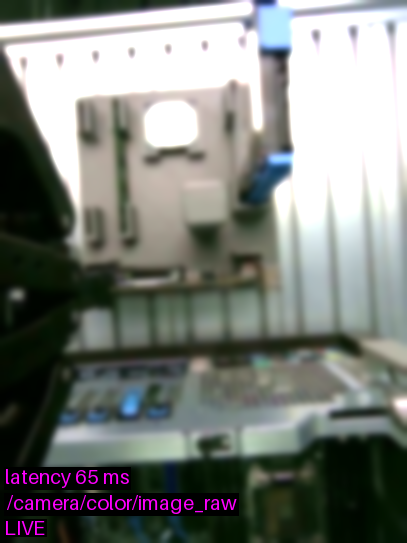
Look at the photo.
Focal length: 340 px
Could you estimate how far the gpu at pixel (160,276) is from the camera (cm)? 28.2
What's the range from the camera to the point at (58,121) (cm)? 36.5
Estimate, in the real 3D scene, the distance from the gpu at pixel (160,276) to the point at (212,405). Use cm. 11.1
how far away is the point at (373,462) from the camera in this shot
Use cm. 34.1
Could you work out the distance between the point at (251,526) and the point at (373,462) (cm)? 14.3
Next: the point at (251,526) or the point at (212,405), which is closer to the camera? point at (212,405)
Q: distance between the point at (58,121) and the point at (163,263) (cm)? 19.6
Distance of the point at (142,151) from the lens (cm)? 34.4
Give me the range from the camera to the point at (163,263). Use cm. 35.9
